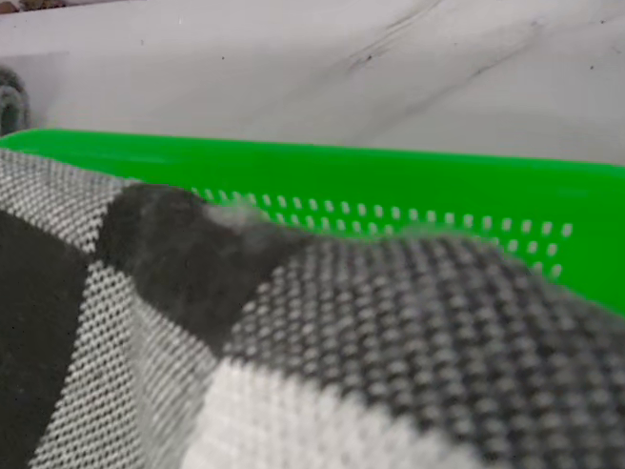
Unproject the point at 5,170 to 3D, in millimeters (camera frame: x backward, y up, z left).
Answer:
(-163, 15, 80)

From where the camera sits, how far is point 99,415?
127mm

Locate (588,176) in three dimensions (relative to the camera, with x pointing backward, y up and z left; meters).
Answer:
(-0.253, 0.017, -0.099)

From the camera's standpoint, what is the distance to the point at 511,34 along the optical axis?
419 millimetres

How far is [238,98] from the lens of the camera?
0.445 metres

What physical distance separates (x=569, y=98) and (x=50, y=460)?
34.4 cm

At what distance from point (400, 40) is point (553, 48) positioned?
89 millimetres

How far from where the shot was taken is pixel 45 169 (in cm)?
16.1

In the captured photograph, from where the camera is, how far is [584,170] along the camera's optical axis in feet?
0.835

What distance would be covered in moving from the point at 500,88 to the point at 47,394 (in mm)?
333

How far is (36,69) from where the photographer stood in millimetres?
509

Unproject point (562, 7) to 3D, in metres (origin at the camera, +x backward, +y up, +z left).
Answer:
(-0.420, 0.119, -0.143)

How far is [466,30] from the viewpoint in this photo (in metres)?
0.428

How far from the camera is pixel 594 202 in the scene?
25.5 cm

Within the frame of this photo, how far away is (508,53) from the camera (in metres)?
0.413
